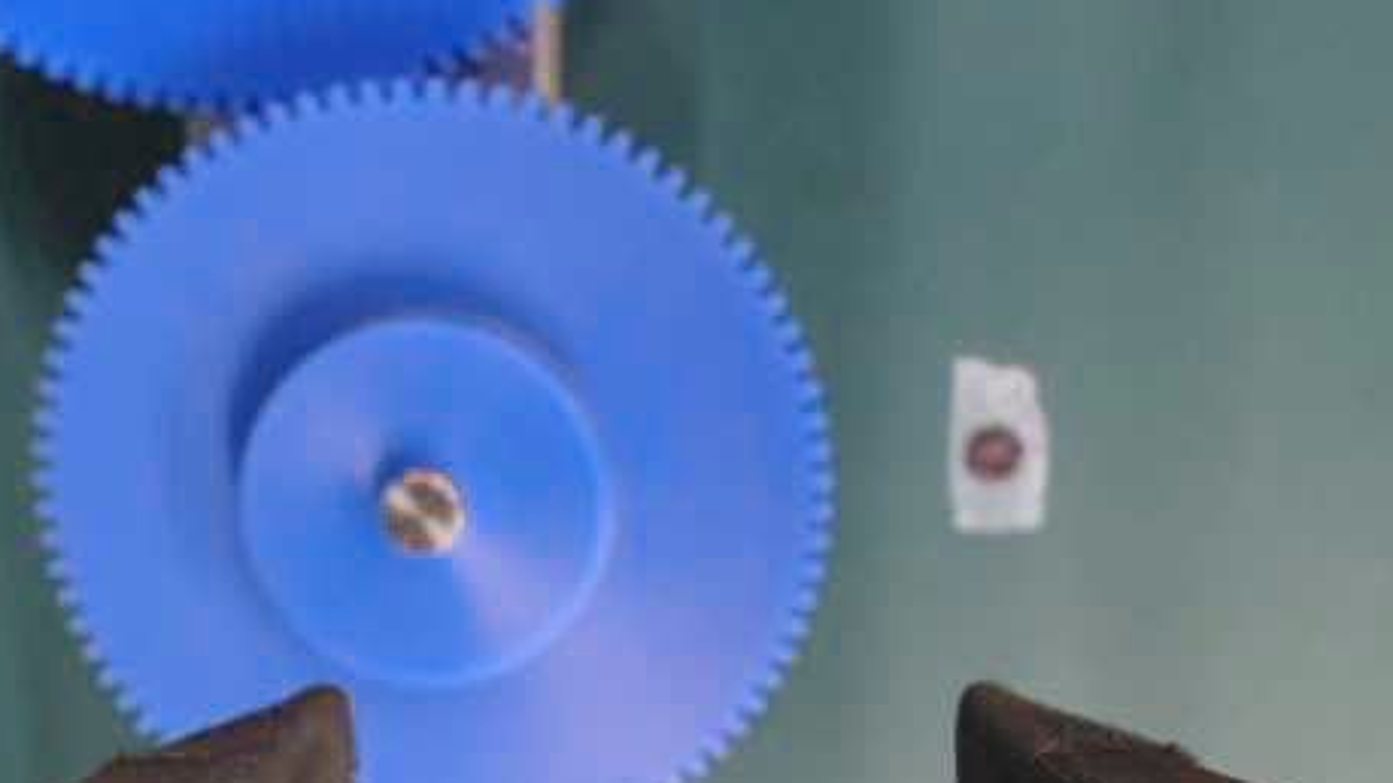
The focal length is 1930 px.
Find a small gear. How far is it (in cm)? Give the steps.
Pixel: (429, 420)
Endpoints: (78, 286), (801, 633)
Span in the image = √((801 - 78)² + (633 - 286)²) = 802 px
Physical span ≈ 12.7 cm
Distance from the camera = focal length × physical span / span in the image = 1930 × 12.7 / 802 = 30.6 cm
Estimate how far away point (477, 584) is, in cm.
30.1
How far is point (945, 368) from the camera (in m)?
0.374
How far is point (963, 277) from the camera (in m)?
0.370
